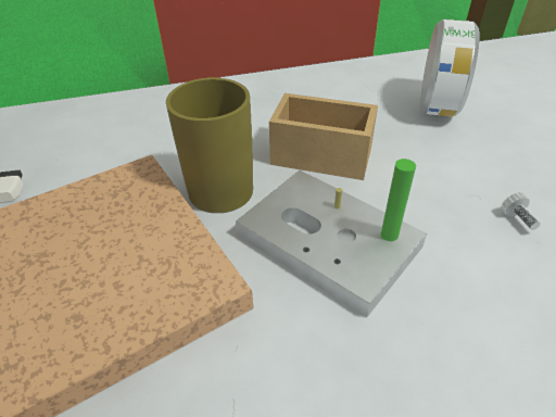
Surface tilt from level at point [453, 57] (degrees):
50
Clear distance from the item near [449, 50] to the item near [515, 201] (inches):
4.2
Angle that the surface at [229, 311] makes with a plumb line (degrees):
0
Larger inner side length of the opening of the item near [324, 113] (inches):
2.8
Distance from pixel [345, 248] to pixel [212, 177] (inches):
4.2
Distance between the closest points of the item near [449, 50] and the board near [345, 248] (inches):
5.4
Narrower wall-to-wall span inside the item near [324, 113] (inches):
1.4
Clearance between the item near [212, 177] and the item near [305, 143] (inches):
0.9
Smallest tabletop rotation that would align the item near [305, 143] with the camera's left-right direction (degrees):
16
